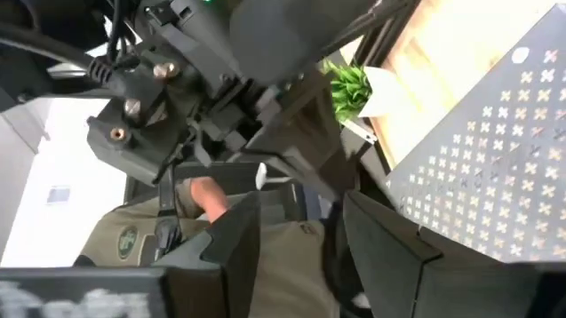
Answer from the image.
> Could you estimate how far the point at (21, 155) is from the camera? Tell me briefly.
The point at (21, 155) sits about 3.276 m away.
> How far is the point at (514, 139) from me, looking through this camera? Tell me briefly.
Looks like 0.189 m.
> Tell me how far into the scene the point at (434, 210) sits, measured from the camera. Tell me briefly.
I'd estimate 0.255 m.
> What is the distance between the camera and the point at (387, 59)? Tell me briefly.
Looks like 0.553 m.
